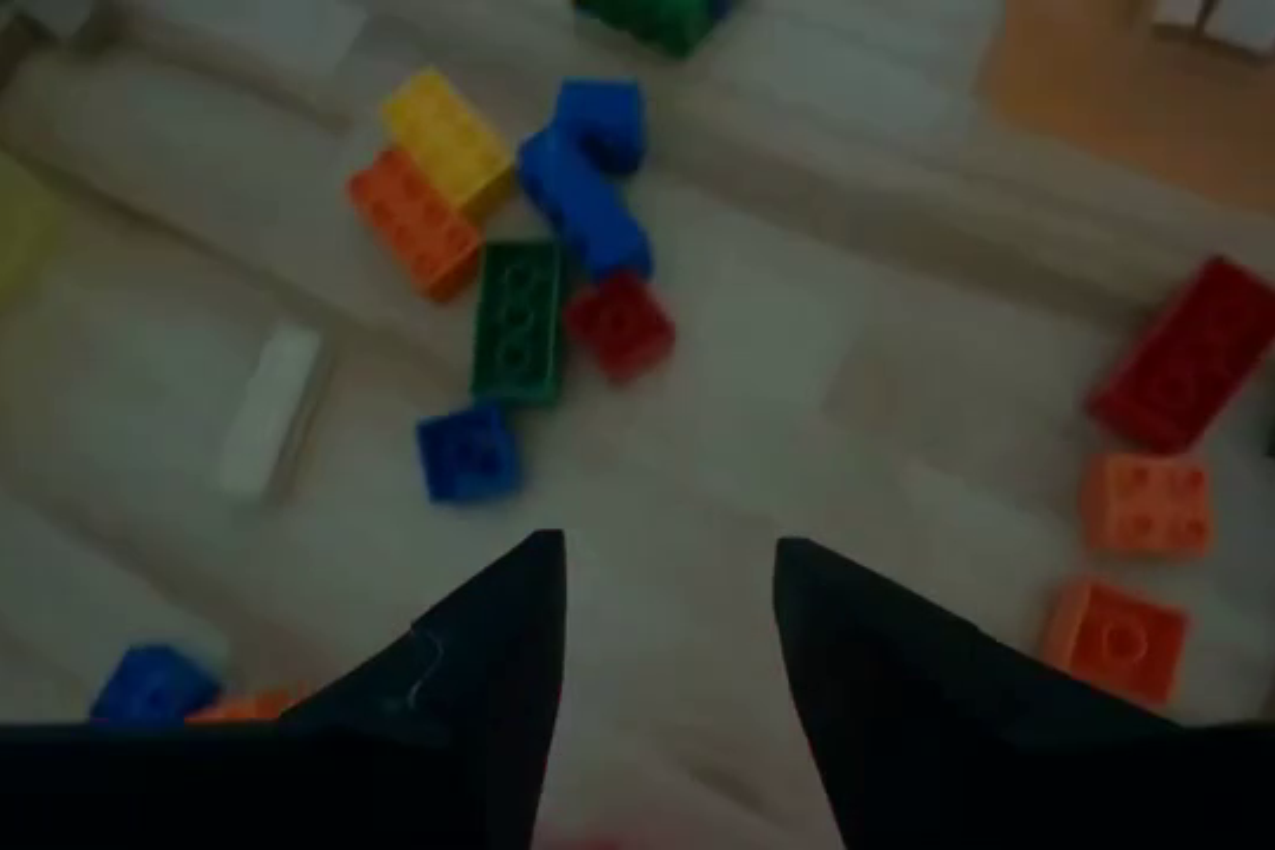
> Please estimate the real-world length of the orange brick @ (428,234), taking its longest visible dimension.
a: 14.4 cm
b: 9.7 cm
c: 6.6 cm
d: 21.3 cm
c: 6.6 cm
> How wide does the hand have to open to take the small red block @ (617,322)?
a: 3.1 cm
b: 5.9 cm
a: 3.1 cm
> Estimate depth: the green brick @ (522,282).
a: 30.5 cm
b: 59.1 cm
a: 30.5 cm
> will need to grip the small blue block @ (471,461), how wide is it
a: 5.8 cm
b: 3.6 cm
b: 3.6 cm
> Would a 1.2 cm slot accommodate the orange brick @ (428,234) widthwise?
a: No
b: Yes
a: No
> Edge to edge, how wide is the green brick @ (522,282)?
a: 2.1 cm
b: 1.4 cm
c: 0.9 cm
d: 3.2 cm
d: 3.2 cm
> What's the camera depth reading for the orange brick @ (428,234)?
a: 16.2 cm
b: 59.7 cm
c: 31.1 cm
d: 114.8 cm
c: 31.1 cm
